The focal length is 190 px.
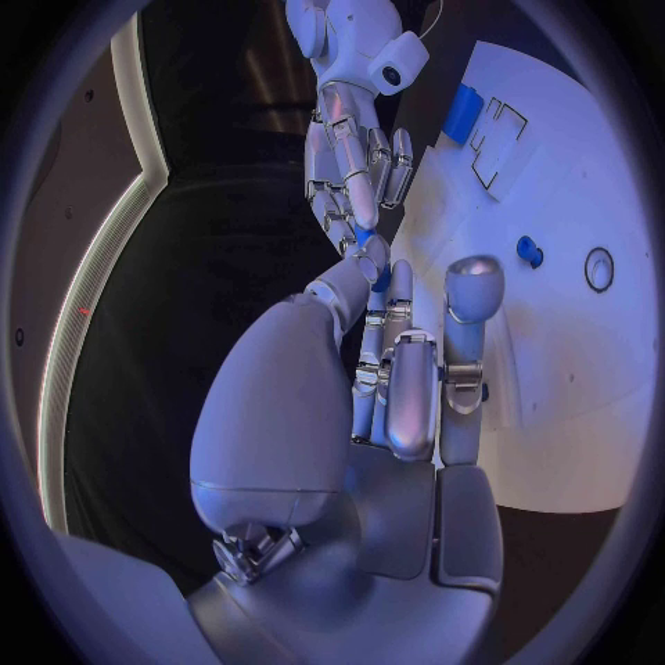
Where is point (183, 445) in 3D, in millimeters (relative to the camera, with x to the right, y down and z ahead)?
(-587, 348, 539)

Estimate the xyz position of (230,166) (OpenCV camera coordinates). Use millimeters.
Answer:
(-703, -893, 965)

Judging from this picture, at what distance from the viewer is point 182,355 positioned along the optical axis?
0.639 m

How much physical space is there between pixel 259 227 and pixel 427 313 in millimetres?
852

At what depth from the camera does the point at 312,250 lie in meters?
0.793

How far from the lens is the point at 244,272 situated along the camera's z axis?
750 mm

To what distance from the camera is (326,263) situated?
2.559 feet

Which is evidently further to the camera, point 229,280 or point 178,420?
point 229,280

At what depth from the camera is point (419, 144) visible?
23.7 cm

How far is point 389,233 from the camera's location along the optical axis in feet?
1.341

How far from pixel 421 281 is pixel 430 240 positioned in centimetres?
5.1

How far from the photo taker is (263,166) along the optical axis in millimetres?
952

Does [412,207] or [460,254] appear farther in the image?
[412,207]

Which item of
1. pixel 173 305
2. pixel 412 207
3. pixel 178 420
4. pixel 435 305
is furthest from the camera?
pixel 173 305

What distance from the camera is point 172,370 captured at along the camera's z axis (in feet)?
2.028

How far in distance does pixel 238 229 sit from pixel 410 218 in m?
0.844

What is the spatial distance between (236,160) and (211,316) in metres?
0.914
